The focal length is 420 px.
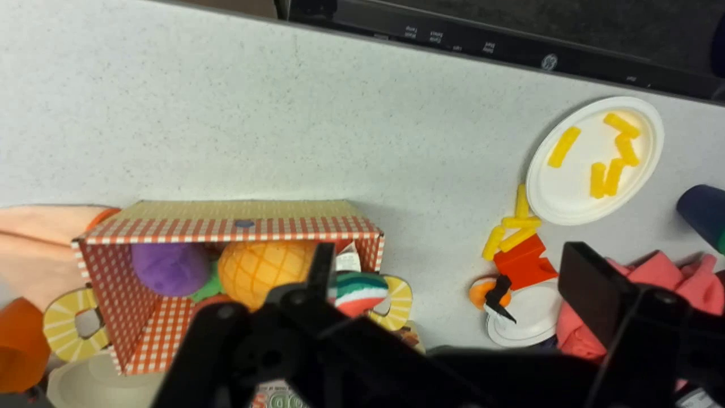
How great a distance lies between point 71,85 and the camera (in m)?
0.368

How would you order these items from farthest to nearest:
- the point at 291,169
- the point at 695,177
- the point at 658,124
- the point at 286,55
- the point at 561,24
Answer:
the point at 561,24 → the point at 695,177 → the point at 658,124 → the point at 291,169 → the point at 286,55

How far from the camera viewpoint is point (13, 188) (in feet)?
1.333

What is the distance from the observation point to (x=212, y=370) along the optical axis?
88 millimetres

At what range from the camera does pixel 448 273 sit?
0.591 meters

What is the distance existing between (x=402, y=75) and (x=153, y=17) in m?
0.229

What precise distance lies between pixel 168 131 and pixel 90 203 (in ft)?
0.385

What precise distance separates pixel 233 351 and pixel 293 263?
0.287 metres

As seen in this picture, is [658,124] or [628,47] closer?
[658,124]

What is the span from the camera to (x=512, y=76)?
44.4 centimetres

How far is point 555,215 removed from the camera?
1.802ft

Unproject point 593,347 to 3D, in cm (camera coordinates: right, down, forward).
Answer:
(36.6, 22.8, 66.4)

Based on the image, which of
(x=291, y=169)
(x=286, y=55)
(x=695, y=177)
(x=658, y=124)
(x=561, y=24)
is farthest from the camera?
(x=561, y=24)

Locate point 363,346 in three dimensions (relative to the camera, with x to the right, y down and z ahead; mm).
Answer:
(0, 30, 89)

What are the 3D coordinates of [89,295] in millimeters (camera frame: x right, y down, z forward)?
(-246, 82, 373)

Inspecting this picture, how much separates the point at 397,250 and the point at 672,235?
43.8cm

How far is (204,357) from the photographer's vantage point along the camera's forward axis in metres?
0.092

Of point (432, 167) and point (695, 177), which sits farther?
point (695, 177)

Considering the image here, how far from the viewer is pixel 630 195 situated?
55.9 centimetres

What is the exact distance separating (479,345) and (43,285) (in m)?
0.610

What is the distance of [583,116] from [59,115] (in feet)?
1.756

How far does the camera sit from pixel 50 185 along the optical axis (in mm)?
410

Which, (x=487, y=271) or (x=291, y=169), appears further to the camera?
(x=487, y=271)
